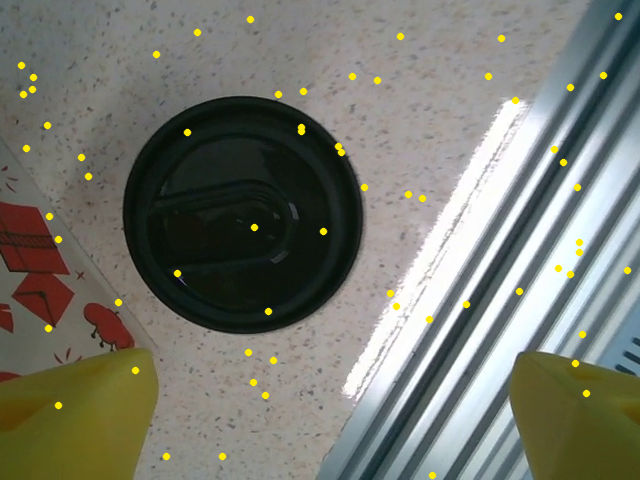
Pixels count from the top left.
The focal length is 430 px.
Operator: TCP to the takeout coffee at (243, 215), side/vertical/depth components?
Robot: 30 mm to the left / 6 mm up / 63 mm forward
